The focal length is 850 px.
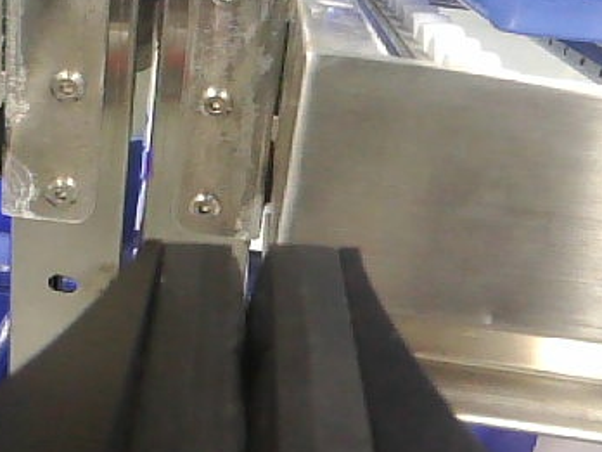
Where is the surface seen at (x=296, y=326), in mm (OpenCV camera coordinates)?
(-1, 11, 95)

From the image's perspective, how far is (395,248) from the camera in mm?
238

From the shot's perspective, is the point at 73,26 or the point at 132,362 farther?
the point at 73,26

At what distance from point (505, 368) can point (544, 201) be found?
0.06 m

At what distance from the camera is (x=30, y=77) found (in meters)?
0.33

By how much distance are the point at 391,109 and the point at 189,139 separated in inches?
5.32

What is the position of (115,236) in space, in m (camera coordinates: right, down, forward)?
(-0.082, 0.005, 0.380)

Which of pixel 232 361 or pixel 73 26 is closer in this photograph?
pixel 232 361

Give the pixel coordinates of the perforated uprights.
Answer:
[224,2]

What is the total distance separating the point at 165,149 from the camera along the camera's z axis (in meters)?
0.34

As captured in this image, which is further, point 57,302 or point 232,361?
point 57,302

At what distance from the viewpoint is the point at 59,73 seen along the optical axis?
0.33 m

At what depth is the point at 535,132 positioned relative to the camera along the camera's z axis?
0.23m

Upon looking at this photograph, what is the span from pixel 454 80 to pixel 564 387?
0.10 metres

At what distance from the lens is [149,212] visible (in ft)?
1.18

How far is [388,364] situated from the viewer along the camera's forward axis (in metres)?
0.09

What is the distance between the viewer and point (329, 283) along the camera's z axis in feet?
0.34

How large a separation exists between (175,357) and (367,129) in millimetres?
146
